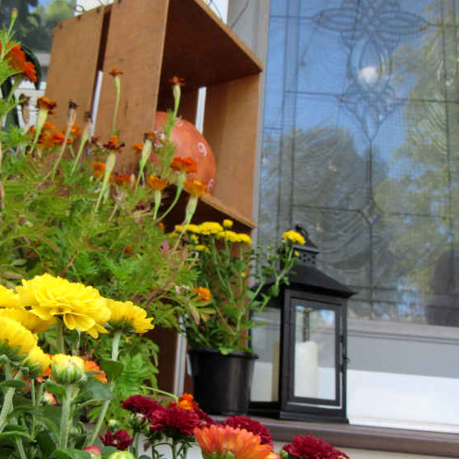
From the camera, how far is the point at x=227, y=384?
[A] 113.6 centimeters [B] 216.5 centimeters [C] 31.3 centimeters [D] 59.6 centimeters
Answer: A
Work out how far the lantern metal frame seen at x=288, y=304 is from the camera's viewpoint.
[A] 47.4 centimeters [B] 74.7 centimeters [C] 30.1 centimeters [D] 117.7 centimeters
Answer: D
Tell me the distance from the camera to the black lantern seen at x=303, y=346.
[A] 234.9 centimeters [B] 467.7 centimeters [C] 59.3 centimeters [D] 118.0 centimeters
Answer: D
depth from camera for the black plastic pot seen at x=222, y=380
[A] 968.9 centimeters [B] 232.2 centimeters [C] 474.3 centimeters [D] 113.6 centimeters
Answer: D
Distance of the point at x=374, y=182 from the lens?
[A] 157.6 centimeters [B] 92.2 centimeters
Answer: A
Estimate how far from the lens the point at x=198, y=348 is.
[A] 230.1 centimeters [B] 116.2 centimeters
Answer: B
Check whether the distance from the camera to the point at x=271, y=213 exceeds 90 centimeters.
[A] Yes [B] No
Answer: A
